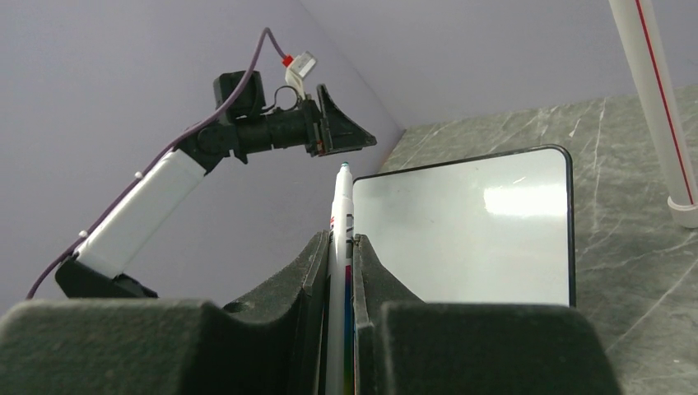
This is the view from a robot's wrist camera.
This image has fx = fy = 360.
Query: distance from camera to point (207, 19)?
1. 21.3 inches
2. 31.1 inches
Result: 2. 31.1 inches
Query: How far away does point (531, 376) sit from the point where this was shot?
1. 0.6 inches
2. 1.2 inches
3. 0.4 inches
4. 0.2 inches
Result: 2. 1.2 inches
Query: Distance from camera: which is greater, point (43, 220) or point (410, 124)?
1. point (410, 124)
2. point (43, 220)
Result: 1. point (410, 124)
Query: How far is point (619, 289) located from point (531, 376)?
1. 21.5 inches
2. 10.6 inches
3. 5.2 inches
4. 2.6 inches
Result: 1. 21.5 inches
